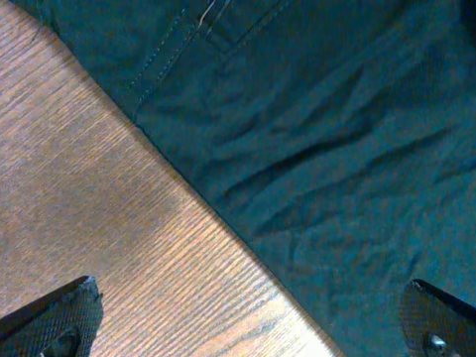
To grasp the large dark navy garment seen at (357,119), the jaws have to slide right.
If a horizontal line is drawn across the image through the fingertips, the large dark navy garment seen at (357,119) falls above it.
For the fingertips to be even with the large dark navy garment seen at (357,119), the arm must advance 0.131 metres.
